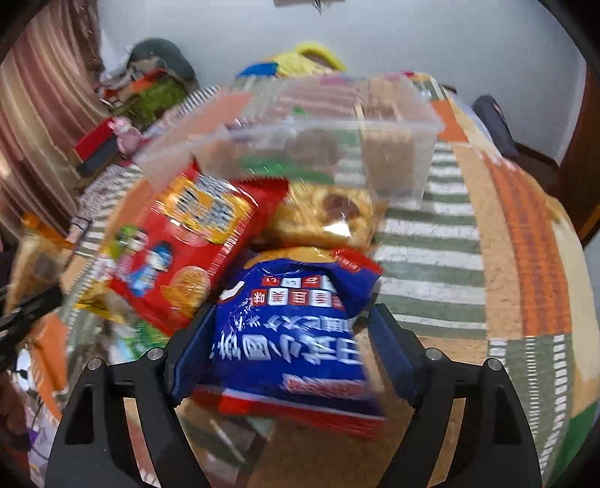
(1) i need the depth for the point at column 277, row 378
Measure in mm. A rough figure will do. Digits only.
Solution: 76
(2) For the log: distance between the point at column 411, row 347 and the point at column 416, row 380? Measure in mm. A rough figure will do. Digits only.
Solution: 16
(3) what depth is the point at column 223, row 307 at
Measure in mm. A rough figure will do. Digits only.
Solution: 101
